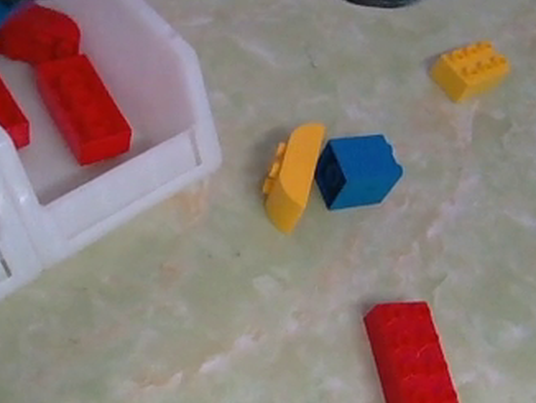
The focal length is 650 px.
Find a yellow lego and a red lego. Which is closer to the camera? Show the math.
Yellow lego: at (466, 73), depth ≈ 46.3 cm
Red lego: at (418, 390), depth ≈ 33.7 cm
Compare the depths: 33.7 < 46.3
Closer to the camera: red lego
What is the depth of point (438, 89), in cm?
47.9
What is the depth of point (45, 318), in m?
0.33
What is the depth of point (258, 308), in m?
0.36
